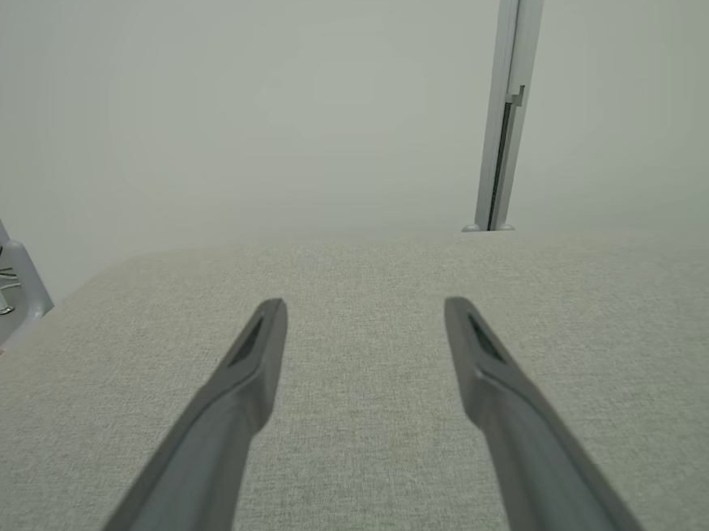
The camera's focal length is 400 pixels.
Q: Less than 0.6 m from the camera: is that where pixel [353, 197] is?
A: no
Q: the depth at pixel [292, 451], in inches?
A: 8.8
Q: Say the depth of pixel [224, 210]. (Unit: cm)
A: 83.5
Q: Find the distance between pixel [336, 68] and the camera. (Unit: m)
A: 0.708
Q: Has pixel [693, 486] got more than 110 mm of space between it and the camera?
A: yes
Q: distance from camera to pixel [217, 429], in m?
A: 0.071
